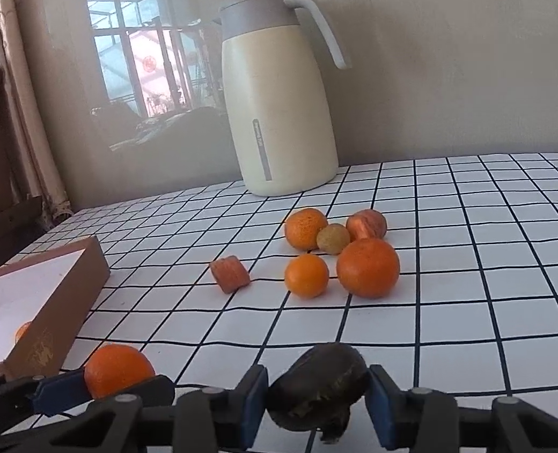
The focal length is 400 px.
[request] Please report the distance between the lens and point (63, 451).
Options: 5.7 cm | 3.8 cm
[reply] 5.7 cm
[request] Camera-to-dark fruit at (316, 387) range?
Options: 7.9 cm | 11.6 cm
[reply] 11.6 cm
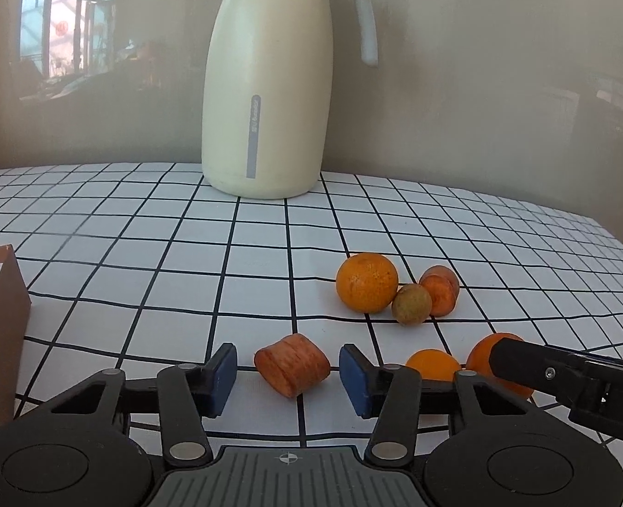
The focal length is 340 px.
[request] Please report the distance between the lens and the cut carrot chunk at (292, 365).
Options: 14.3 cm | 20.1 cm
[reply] 14.3 cm
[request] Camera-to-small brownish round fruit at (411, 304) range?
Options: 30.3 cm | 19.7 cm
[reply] 19.7 cm
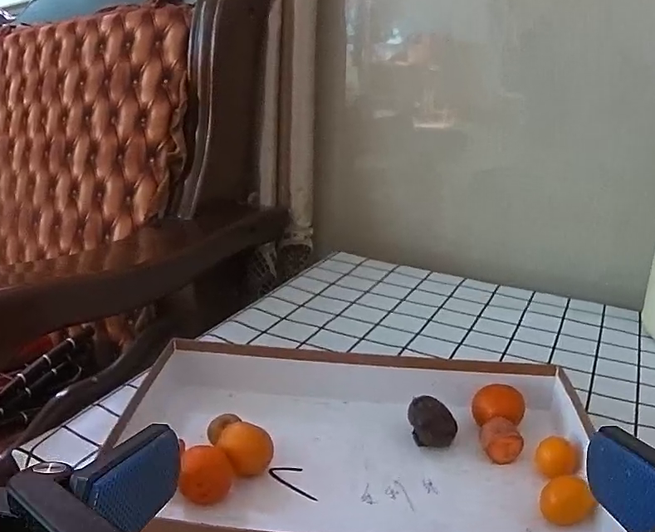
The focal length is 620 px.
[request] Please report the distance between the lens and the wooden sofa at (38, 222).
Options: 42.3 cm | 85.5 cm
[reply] 85.5 cm
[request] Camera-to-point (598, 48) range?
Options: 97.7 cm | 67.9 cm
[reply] 67.9 cm
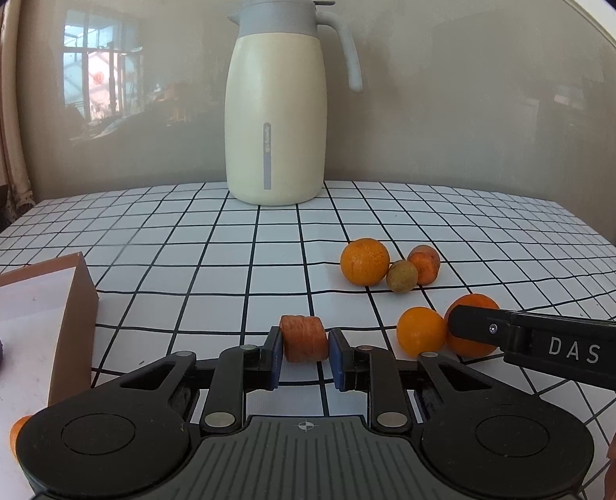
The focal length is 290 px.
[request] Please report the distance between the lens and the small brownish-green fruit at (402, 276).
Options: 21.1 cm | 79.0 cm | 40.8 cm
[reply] 21.1 cm
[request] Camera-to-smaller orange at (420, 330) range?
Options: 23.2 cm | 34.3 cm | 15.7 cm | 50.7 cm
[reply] 15.7 cm
